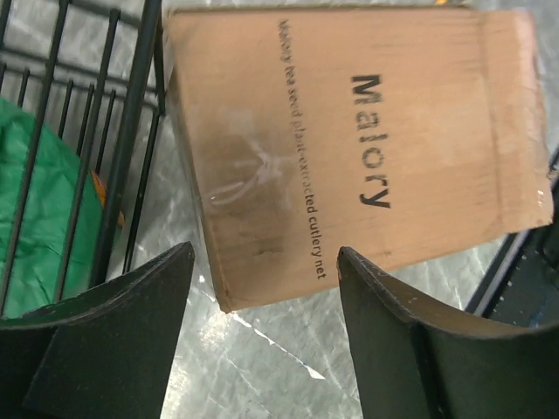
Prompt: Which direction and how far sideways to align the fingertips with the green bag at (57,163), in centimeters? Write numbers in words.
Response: Nine centimetres to the left

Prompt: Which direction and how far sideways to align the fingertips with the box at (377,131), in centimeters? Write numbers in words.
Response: Seven centimetres to the right

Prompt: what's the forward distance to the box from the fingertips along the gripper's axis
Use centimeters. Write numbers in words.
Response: Ten centimetres

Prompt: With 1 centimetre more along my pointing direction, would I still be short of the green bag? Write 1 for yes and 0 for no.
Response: 1

